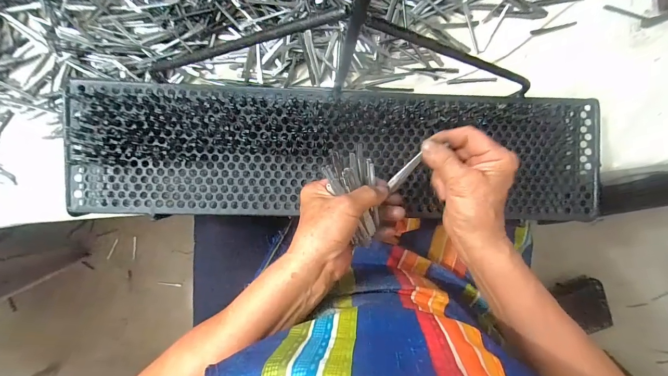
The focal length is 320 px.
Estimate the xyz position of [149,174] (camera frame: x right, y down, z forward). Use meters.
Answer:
(-0.206, -0.015, 0.352)

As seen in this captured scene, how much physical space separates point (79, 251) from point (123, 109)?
785mm

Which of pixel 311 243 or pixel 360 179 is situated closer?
pixel 311 243

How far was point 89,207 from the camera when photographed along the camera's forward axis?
353 millimetres

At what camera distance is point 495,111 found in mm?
375

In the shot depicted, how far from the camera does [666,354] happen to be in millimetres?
1063

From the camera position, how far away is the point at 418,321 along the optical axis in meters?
0.258

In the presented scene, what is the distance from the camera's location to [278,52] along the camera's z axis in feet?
1.342

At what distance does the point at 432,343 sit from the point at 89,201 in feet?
1.240

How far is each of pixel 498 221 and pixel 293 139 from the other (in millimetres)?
226

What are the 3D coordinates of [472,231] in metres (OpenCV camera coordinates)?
(0.125, 0.039, 0.286)

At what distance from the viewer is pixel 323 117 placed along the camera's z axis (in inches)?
14.32

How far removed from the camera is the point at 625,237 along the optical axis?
3.449 feet

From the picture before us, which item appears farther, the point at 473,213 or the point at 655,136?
the point at 655,136

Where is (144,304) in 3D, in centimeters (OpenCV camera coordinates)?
(-57.6, 35.5, 96.2)

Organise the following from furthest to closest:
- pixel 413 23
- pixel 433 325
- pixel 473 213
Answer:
1. pixel 413 23
2. pixel 473 213
3. pixel 433 325

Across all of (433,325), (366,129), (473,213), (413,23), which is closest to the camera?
(433,325)

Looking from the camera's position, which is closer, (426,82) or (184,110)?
(184,110)

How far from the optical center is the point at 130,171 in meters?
0.351

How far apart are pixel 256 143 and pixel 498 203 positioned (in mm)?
255

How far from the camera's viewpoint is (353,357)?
0.194 meters

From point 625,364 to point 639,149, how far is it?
1076mm

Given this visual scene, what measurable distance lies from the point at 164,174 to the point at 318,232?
201 millimetres
